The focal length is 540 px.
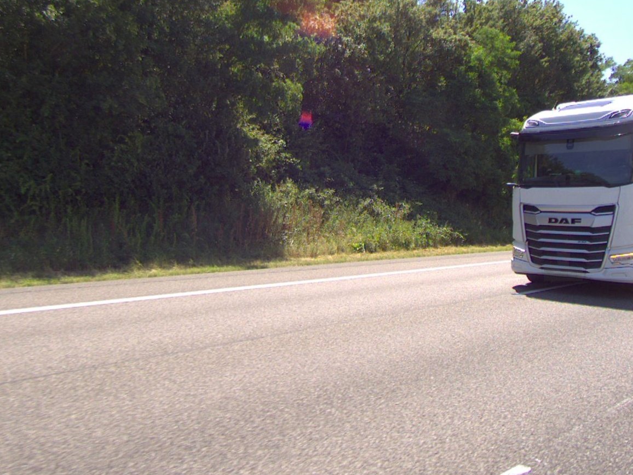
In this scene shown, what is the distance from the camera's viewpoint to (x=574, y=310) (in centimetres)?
837

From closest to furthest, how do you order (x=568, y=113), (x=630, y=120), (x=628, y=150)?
(x=630, y=120) → (x=568, y=113) → (x=628, y=150)

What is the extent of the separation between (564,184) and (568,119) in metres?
1.29

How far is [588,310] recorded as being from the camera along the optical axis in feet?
27.3

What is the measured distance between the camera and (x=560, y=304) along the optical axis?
29.1 ft

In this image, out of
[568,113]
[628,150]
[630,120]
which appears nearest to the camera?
[630,120]

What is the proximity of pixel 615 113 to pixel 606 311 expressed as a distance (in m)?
3.98

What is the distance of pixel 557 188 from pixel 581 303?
8.91ft

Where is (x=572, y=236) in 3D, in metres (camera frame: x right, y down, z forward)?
(5.38, -0.03, 10.52)

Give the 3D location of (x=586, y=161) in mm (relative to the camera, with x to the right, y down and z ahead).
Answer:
(6808, -1705, 12575)

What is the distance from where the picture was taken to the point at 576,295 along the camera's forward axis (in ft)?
32.7

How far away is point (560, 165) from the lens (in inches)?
476

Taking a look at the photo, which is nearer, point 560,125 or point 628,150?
point 560,125

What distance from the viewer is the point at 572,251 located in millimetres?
10496

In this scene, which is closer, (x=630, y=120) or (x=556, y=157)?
(x=630, y=120)

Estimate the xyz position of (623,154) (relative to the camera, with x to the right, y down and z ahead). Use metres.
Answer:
(7.30, -1.78, 11.97)

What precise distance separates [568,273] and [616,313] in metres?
2.57

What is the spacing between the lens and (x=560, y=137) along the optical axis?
11.0m

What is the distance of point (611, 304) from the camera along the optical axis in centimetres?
890

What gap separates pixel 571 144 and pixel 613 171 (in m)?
1.03

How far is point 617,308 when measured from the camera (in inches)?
341

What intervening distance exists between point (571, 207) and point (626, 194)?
3.10 feet

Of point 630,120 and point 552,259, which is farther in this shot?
point 552,259
